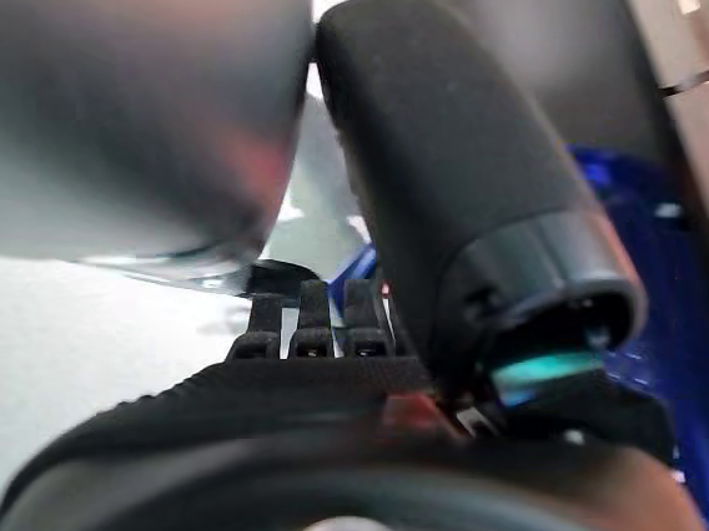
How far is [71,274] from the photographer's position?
0.589m

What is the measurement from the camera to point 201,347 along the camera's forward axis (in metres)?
0.631

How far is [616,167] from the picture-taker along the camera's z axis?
0.360 m

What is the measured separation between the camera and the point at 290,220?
593mm

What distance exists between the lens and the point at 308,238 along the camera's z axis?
1.966ft

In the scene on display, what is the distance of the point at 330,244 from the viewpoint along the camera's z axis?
1.988 feet

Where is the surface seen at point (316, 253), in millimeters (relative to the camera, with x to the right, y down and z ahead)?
(-61, -19, 602)

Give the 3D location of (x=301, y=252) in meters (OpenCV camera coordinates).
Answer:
(-0.084, -0.021, 0.597)

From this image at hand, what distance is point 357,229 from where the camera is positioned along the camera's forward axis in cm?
61.3

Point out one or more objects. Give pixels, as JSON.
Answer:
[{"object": "basket", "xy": [692, 335]}]

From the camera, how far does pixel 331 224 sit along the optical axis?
606 millimetres
